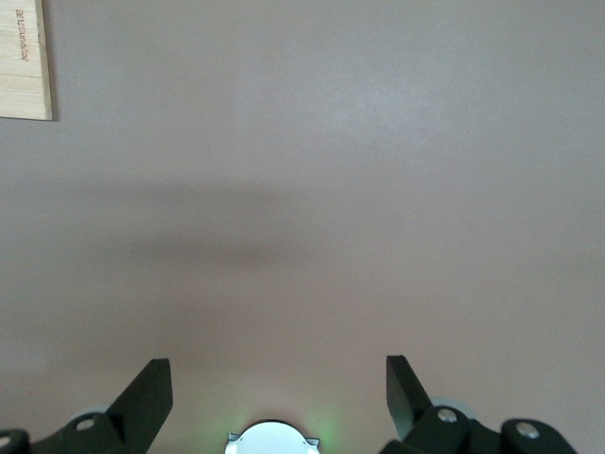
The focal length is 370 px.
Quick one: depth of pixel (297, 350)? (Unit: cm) Looks like 67.5 cm.
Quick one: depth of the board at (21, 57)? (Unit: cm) Looks like 55.0 cm.
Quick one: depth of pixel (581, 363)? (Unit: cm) Looks like 67.7 cm.
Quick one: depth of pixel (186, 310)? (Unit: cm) Looks like 65.8 cm.
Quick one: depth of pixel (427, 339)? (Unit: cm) Looks like 66.8 cm.
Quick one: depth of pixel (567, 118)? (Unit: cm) Looks like 57.8 cm.
